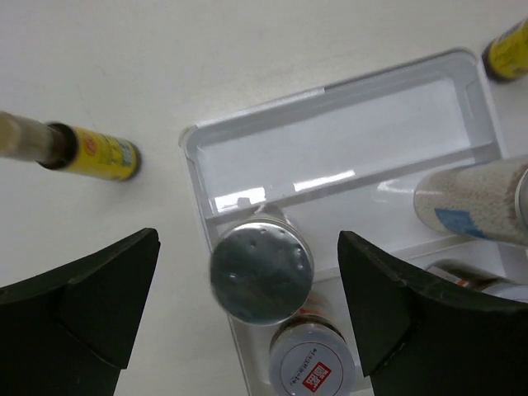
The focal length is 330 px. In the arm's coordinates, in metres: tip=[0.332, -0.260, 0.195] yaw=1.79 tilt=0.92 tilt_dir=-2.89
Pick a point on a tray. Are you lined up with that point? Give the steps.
Tray: at (340, 153)
Where the gripper would land if it went straight down: (250, 234)
Gap right in the image: about 0.077 m
Gap up in the image: about 0.071 m
Image right, in the arm's axes = (cos(yaw), sin(yaw)) = (cos(1.79), sin(1.79)) = (-0.217, 0.976)
Image up, in the arm's axes = (-sin(yaw), cos(yaw)) = (-0.976, -0.217)
Move = gap right * image right + gap up * image up = 0.077 * (-0.217, 0.976) + 0.071 * (-0.976, -0.217) = (-0.086, 0.060) m
New position = tip + move = (0.332, -0.260) + (-0.086, 0.060) = (0.246, -0.200) m
Distance to move = sqrt((-0.086)^2 + 0.060^2) = 0.105 m
Lined up (within 0.02 m)? 0.105 >= 0.02, so no
